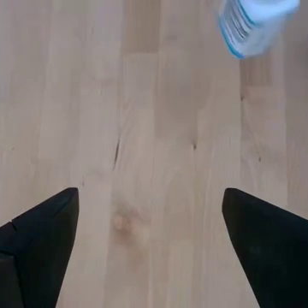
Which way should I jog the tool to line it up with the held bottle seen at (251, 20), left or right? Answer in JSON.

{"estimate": "right"}

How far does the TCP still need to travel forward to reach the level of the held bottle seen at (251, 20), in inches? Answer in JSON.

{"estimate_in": 5.3}

